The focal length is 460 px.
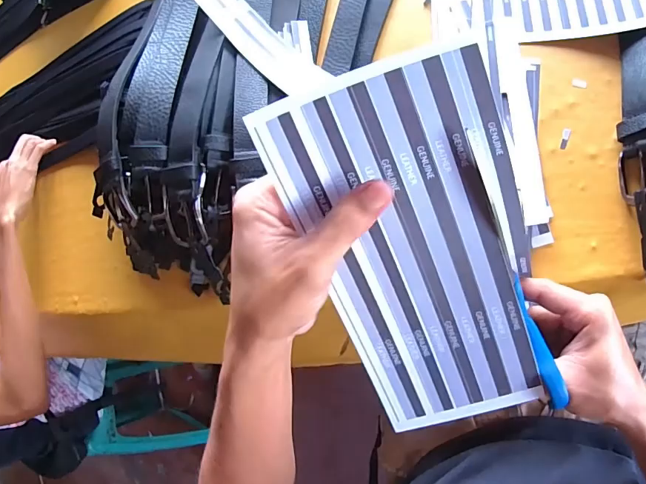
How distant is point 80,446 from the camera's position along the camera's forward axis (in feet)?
2.925

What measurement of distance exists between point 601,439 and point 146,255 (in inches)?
20.94

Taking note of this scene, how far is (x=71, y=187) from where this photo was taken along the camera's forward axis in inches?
24.26

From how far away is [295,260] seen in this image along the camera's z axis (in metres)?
0.223

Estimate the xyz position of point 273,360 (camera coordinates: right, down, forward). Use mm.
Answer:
(-31, 70, 266)

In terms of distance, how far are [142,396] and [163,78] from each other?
137.4 cm

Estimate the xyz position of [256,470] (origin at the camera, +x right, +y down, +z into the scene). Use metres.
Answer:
(-0.055, 0.160, 0.295)

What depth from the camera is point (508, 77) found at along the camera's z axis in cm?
38.3

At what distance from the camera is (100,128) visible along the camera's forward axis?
45.3 cm

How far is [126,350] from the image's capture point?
0.584 metres

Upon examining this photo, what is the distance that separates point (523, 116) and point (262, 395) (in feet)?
1.045

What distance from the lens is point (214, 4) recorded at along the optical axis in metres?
0.457

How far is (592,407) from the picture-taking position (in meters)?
0.233

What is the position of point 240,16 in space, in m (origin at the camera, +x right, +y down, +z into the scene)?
(-0.104, -0.247, 0.462)

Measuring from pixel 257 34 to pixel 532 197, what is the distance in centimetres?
33.4

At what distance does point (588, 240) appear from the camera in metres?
0.339

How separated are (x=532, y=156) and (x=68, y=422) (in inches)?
36.80
